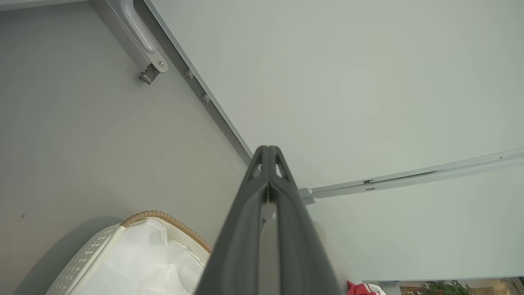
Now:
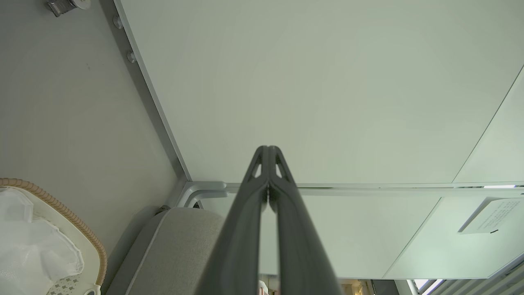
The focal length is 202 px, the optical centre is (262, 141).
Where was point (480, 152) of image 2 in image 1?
out of view
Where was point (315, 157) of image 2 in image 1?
[405, 141]
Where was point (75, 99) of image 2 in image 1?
[175, 143]
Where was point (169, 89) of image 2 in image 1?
[240, 114]
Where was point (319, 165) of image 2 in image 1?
[412, 149]
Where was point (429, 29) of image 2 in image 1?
out of view
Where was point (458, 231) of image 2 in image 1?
out of view
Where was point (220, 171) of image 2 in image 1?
[303, 177]
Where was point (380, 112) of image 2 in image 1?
[475, 66]
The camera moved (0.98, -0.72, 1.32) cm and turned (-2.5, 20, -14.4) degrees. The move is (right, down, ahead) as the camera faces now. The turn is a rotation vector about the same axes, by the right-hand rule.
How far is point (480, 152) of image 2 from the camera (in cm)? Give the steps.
Match in image 1: out of view, so can't triangulate
Depth ≈ 65.1 cm
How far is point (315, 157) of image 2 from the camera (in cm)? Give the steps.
Match in image 1: (405, 141)
Lens distortion: small
Without the rotation = (405, 141) rotated by (2.5, -20, 14.4) degrees = (315, 155)
Parallax in y = 155 − 157 = -2 px, too small to triangulate
Depth ≈ 75.0 cm
